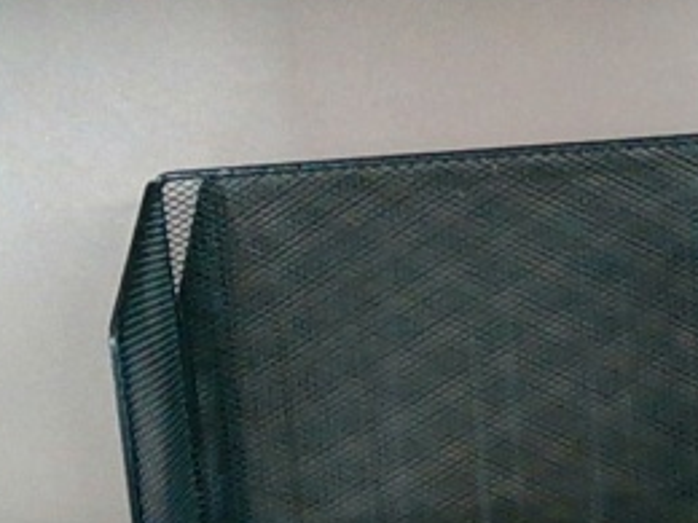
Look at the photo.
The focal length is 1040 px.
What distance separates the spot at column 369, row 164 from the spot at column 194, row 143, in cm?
7.5cm or so.

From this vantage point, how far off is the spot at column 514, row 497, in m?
0.443m, roughly.

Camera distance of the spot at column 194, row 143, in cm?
The camera is 44.9cm from the spot at column 194, row 143.

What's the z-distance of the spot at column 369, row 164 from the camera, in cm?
That's 43.5cm.

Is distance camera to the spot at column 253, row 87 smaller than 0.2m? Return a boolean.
false

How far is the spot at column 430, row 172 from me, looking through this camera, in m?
The camera is 0.436m from the spot at column 430, row 172.

